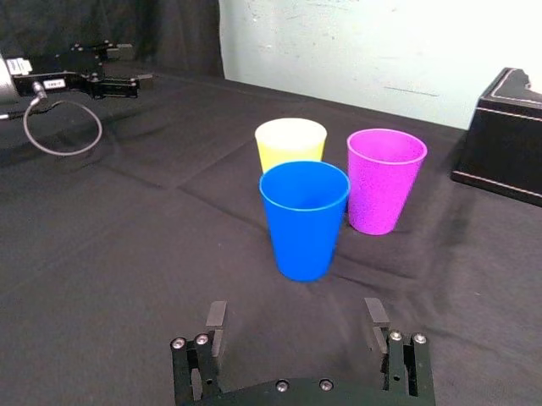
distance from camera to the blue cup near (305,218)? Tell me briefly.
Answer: The camera is 8.4 inches from the blue cup near (305,218).
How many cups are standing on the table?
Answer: There are three cups on the table.
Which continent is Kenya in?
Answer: Africa
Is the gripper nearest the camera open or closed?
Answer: It's open.
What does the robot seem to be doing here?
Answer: It seems to be getting ready to pick up or move one of the cups.
